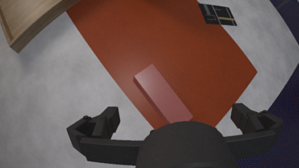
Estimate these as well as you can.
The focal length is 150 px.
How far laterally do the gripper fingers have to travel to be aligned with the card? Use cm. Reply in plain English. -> Probably 10cm right.
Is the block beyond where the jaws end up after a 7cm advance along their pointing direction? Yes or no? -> No.
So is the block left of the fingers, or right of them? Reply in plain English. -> Confirmed: left.
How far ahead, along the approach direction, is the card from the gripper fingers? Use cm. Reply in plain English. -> 19cm in the pointing direction.
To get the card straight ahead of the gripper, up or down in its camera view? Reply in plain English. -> Camera frame says up.
